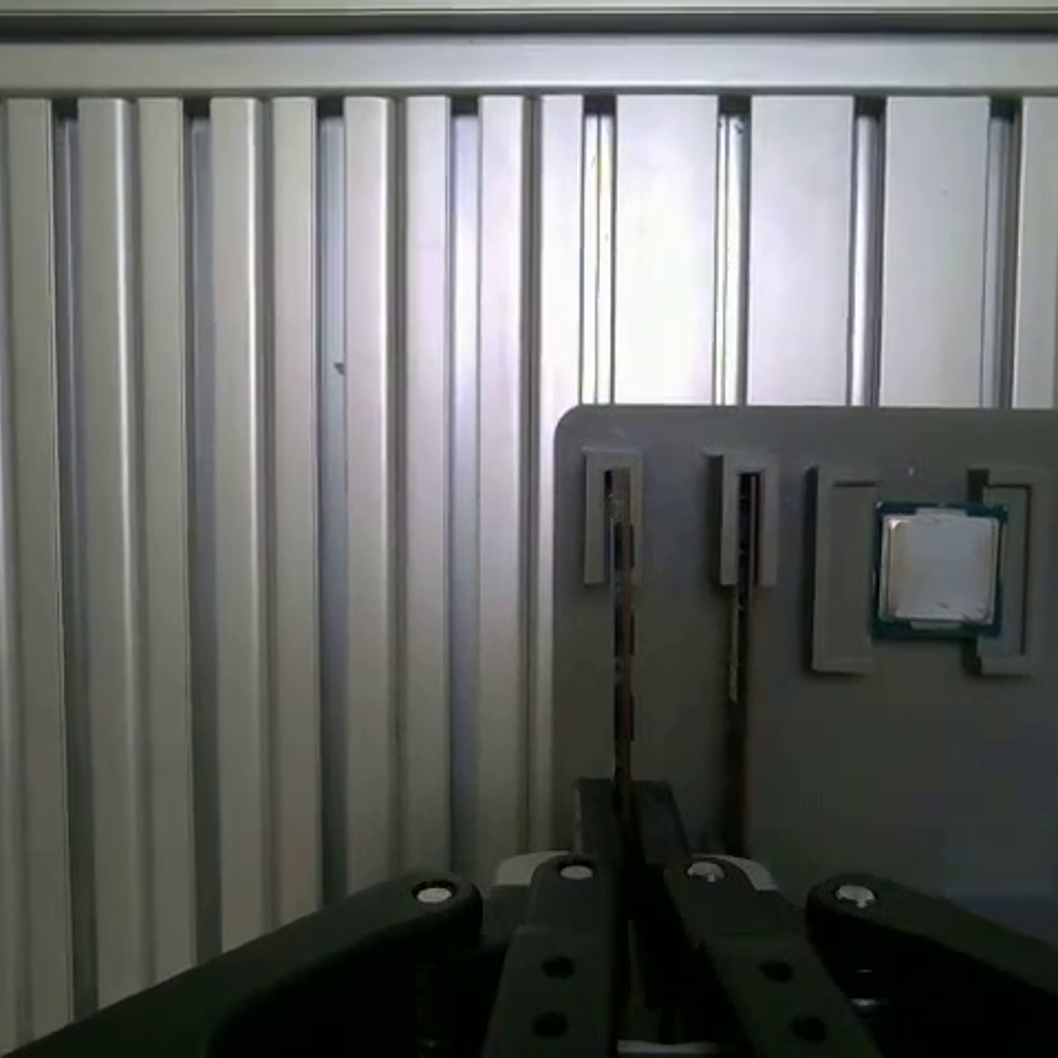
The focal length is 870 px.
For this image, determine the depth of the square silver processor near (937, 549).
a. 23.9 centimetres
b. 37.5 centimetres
a
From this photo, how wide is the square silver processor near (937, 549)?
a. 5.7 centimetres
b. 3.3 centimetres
b
